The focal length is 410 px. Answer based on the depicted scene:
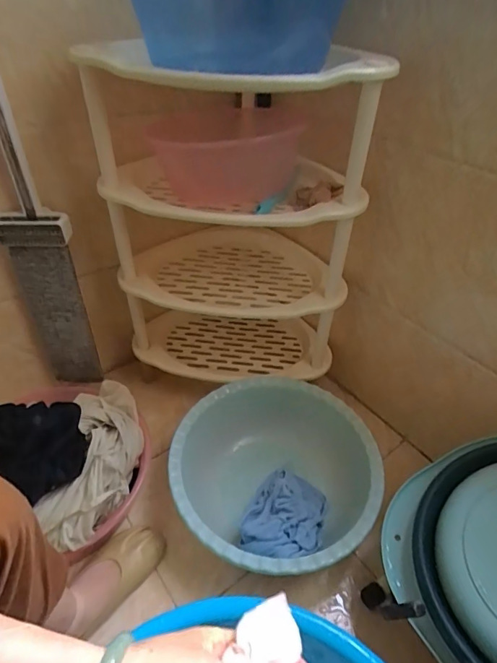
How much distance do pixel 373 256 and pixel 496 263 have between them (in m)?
0.242

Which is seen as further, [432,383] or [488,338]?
[432,383]

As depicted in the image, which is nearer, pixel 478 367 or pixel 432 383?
pixel 478 367

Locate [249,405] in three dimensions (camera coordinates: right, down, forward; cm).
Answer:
(0.2, 15.1, 84.2)

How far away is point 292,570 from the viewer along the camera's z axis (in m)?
0.611

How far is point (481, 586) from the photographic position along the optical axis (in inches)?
20.61

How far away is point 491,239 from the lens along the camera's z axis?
0.627 meters

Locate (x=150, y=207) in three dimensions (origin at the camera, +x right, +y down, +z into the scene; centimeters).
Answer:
(-15.7, -19.9, 66.3)

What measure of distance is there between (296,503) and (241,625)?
1.464 feet

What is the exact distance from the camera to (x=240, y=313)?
802 millimetres

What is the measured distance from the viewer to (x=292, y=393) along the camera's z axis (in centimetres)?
84.8

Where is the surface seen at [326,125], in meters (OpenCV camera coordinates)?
(0.140, -0.371, 0.743)

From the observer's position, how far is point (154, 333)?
1.033m

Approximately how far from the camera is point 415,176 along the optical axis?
696 mm

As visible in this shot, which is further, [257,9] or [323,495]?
[323,495]

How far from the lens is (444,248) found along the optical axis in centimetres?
70.2

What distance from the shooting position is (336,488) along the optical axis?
31.76 inches

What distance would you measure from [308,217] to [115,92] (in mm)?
337

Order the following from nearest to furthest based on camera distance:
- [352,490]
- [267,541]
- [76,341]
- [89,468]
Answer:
[89,468]
[267,541]
[352,490]
[76,341]

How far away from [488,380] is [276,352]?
457mm

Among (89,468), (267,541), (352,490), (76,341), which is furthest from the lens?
(76,341)

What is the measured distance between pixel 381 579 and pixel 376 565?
0.025 metres

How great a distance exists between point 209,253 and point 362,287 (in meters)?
0.358
